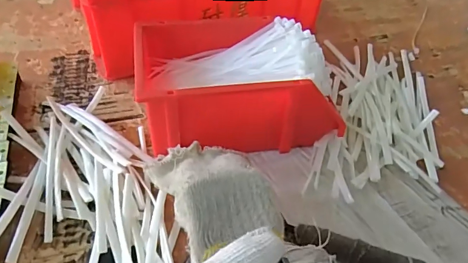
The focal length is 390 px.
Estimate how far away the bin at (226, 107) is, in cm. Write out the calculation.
Edge pixels: (135, 97), (321, 92)
Physical size ≈ 23.9 cm
Size in the image = √((321 − 135)² + (97 − 92)²) = 186 px
Depth = focal length × physical size ÷ size in the image = 390 × 23.9 ÷ 186 = 50.1 cm
